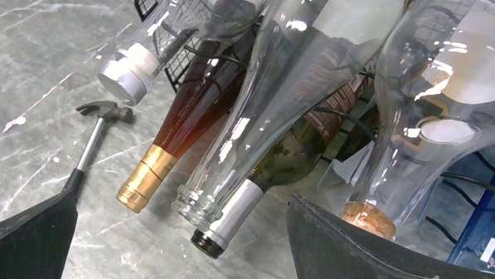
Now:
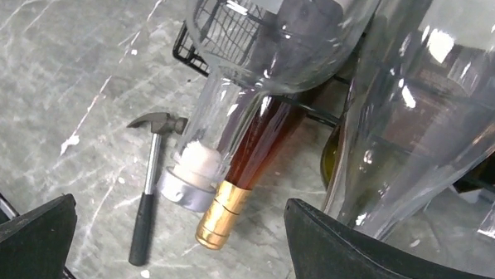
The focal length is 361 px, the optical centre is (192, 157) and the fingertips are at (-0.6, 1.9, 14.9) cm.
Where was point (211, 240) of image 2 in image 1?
[132, 198]
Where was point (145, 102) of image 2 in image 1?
[97, 96]
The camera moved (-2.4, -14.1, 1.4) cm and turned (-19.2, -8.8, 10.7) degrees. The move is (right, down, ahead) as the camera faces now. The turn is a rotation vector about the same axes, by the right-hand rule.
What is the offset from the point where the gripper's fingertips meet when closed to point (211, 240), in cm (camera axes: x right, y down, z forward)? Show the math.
Same point in image 1: (132, 198)
Lens distortion: small
Corrected for the turn = (132, 198) rotated by (19.2, 8.8, -10.7) degrees = (185, 82)
Parallax in y = 82 - 240 = -158 px
Pixels from centre = 82 - 157 = -75 px
Depth = (focal length * move down - pixels from centre * move ahead) / parallax = (361 * (-14.1) - (-75) * 1.4) / (-158) = (-5090.1 - (-105)) / (-158) = -4985.1 / (-158) = 31.6 cm
Right of the camera = (x - centre x) * depth / focal length = (211 - 192) * 31.6 / 361 = 1.7 cm
Down from the camera = (y - centre y) * depth / focal length = (240 - 157) * 31.6 / 361 = 7.3 cm
Offset = (right, down, depth) - fingertips = (1.7, 7.3, 31.6) - (-0.6, 1.9, 14.9) = (2.3, 5.4, 16.7) cm
Would closing now pinch that exact spot? no
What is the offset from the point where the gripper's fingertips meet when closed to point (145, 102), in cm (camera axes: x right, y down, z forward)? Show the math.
Same point in image 1: (97, 96)
Lens distortion: small
Corrected for the turn = (97, 96) rotated by (19.2, 8.8, -10.7) degrees = (125, -20)
Parallax in y = -20 - 102 = -122 px
Pixels from centre = -20 - 157 = -177 px
Depth = (focal length * move down - pixels from centre * move ahead) / parallax = (361 * (-14.1) - (-177) * 1.4) / (-122) = (-5090.1 - (-247.8)) / (-122) = -4842.3 / (-122) = 39.7 cm
Right of the camera = (x - centre x) * depth / focal length = (145 - 192) * 39.7 / 361 = -5.2 cm
Down from the camera = (y - centre y) * depth / focal length = (102 - 157) * 39.7 / 361 = -6.0 cm
Offset = (right, down, depth) - fingertips = (-5.2, -6.0, 39.7) - (-0.6, 1.9, 14.9) = (-4.6, -7.9, 24.8) cm
Would closing now pinch that exact spot? no
